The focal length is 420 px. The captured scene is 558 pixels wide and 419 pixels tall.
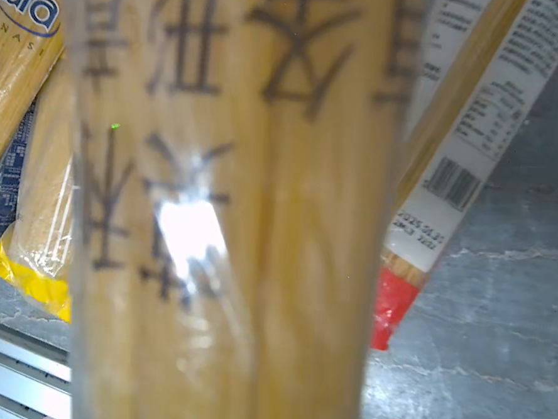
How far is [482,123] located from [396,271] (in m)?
0.090

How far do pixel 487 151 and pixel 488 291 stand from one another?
8.4 cm

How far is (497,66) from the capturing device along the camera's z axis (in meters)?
0.250

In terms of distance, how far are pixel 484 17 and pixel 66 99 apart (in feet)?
0.834

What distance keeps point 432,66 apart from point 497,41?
0.111 feet

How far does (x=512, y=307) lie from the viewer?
29.0cm

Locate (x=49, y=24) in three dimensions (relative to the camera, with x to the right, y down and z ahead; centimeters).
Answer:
(-14.0, -10.5, 22.8)

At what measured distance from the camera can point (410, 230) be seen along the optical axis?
0.260m

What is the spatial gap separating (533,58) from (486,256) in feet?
0.366

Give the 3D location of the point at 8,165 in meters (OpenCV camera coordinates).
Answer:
(-0.187, -0.027, 0.262)

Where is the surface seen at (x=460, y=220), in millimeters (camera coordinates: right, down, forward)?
(102, 4, 270)

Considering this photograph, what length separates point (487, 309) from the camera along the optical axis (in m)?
0.291

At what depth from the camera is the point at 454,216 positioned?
26.3 cm

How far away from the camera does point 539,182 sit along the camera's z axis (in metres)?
0.285

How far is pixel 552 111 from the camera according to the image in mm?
283

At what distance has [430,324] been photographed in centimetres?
29.4

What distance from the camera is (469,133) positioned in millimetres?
253
